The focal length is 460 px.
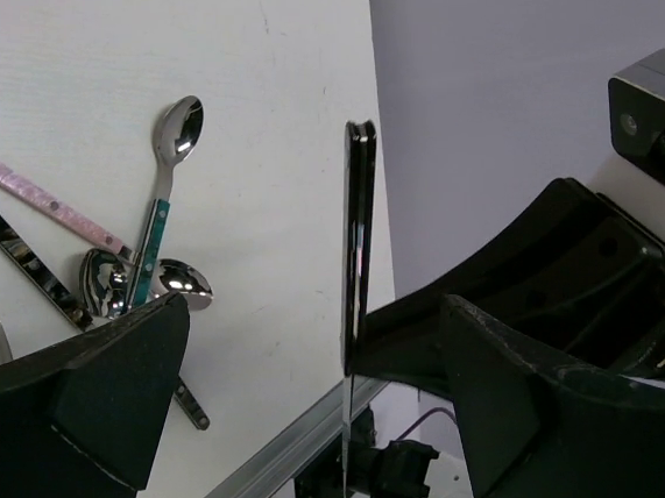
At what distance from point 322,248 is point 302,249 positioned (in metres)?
0.04

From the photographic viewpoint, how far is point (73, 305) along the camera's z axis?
322 millimetres

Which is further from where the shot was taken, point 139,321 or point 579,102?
point 579,102

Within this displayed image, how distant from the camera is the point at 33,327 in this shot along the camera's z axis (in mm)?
308

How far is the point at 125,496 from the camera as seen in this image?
105mm

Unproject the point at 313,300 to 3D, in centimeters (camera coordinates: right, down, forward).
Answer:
(-2.4, 6.8, 59.8)

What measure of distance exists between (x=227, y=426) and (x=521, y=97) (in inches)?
24.60

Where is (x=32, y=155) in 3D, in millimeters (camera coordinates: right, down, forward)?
(-204, -64, 306)

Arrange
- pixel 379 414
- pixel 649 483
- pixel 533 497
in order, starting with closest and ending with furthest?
pixel 649 483
pixel 533 497
pixel 379 414

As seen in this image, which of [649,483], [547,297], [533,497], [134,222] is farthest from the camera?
[134,222]

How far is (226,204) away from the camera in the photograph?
0.46m

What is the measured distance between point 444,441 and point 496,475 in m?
0.87

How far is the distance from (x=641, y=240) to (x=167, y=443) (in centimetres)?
39.4

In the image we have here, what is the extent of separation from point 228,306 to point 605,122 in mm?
585

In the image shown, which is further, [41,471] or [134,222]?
[134,222]

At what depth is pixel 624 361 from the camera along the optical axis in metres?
0.18

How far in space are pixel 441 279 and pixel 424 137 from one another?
635 mm

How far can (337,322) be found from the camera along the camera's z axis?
64.9 centimetres

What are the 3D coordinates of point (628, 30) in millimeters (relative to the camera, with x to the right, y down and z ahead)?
(404, -298, 623)

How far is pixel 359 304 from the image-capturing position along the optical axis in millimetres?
178

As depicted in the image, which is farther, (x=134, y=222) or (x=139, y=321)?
(x=134, y=222)

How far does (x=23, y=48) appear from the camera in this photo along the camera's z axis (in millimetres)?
302

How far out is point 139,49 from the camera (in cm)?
37.6
